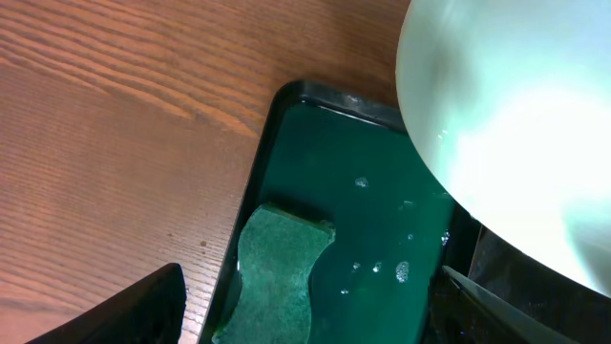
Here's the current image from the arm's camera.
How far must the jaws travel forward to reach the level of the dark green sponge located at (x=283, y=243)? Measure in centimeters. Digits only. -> 12.3
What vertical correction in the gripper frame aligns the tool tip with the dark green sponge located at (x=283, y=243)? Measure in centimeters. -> 8.5 down
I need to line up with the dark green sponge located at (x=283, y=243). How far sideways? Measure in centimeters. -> 1.9 left
